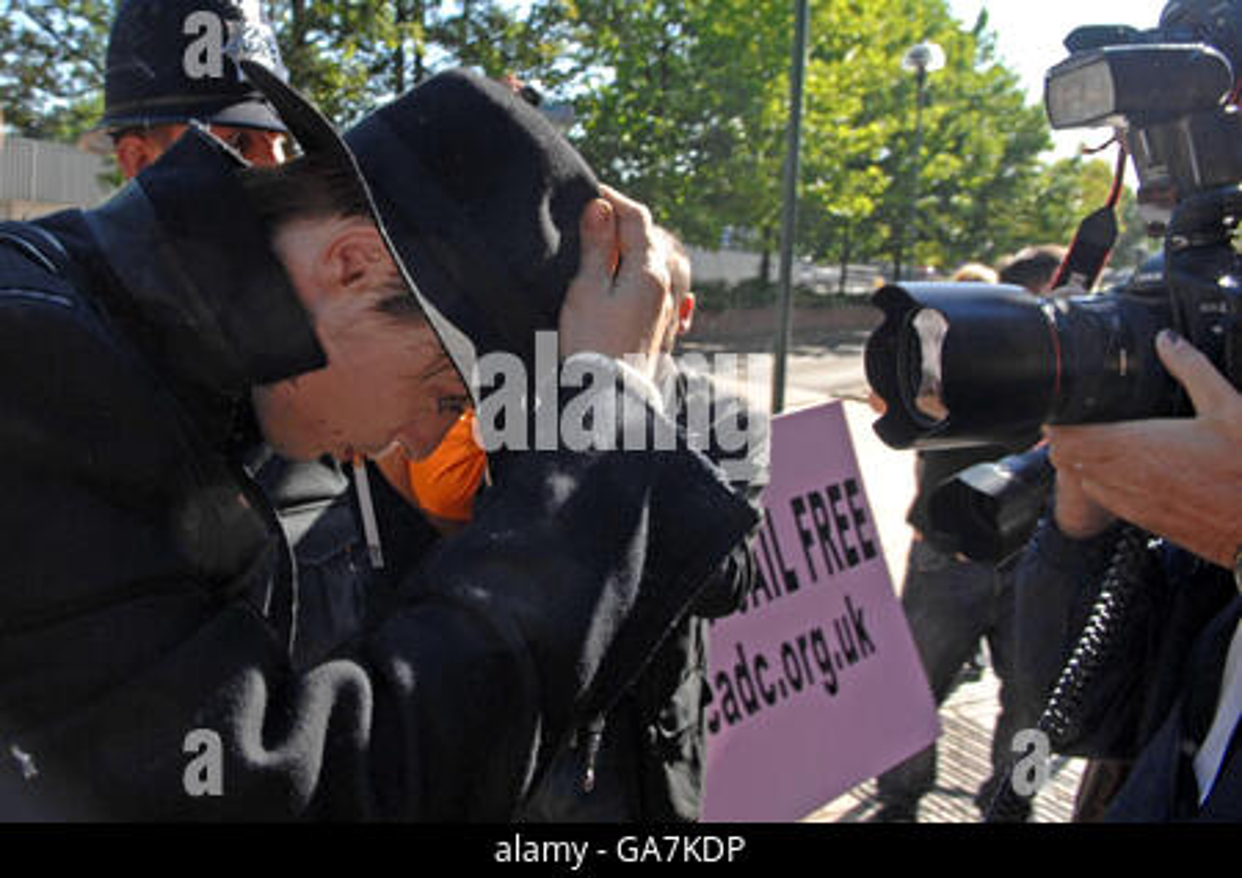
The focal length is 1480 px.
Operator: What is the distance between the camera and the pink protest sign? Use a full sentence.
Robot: The camera is separated from the pink protest sign by 1.7 m.
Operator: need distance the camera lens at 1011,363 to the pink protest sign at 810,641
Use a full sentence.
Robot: The distance from the camera lens at 1011,363 to the pink protest sign at 810,641 is 0.8 m.
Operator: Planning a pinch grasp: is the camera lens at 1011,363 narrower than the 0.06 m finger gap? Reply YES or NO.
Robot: NO.
